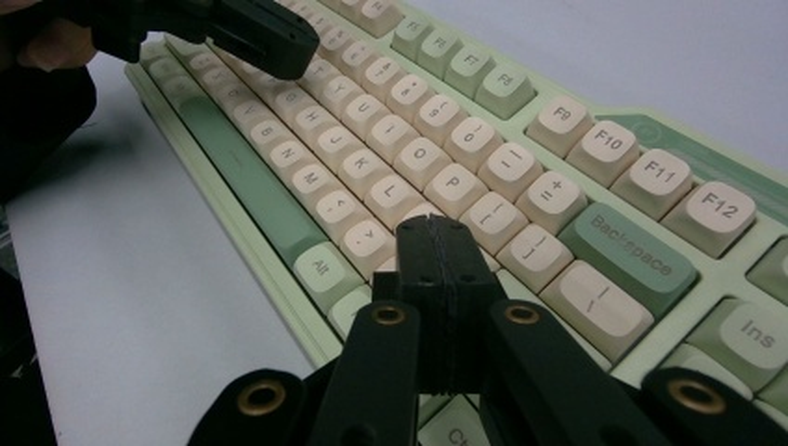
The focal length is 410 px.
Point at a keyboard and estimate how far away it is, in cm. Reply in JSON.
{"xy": [625, 218], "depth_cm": 12.5}
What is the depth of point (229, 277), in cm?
17.8
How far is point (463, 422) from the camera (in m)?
0.11
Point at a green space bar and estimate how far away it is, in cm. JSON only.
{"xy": [290, 231], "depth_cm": 15.2}
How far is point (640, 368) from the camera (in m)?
0.11
